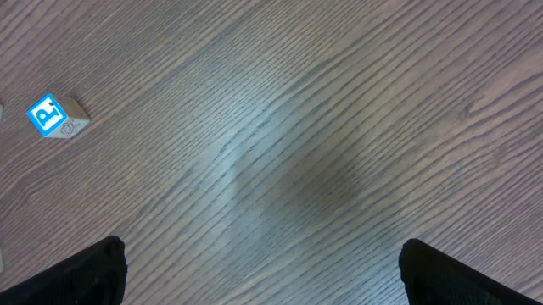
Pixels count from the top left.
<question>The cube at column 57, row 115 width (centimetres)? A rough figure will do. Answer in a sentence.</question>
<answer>Edge to edge, the cube at column 57, row 115 spans 4 centimetres.</answer>
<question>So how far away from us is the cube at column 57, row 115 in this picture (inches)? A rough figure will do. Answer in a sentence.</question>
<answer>The camera sees the cube at column 57, row 115 at a depth of 10 inches.</answer>
